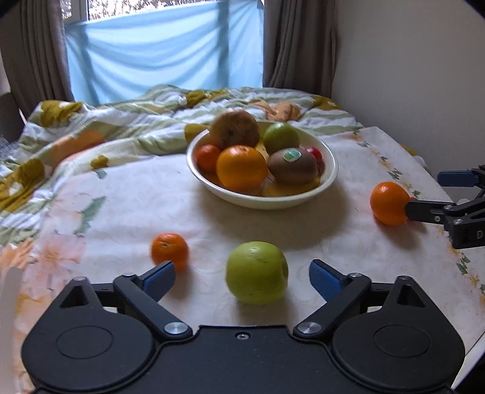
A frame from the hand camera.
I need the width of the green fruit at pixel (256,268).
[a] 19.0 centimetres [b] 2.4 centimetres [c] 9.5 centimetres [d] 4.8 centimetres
d
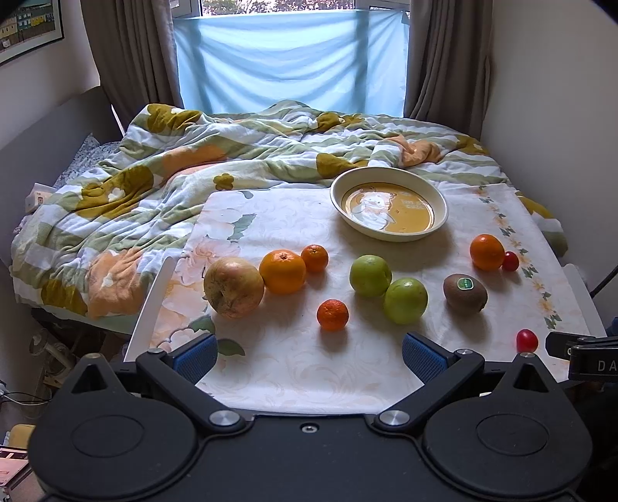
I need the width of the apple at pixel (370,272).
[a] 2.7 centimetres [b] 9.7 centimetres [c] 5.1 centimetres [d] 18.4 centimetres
c
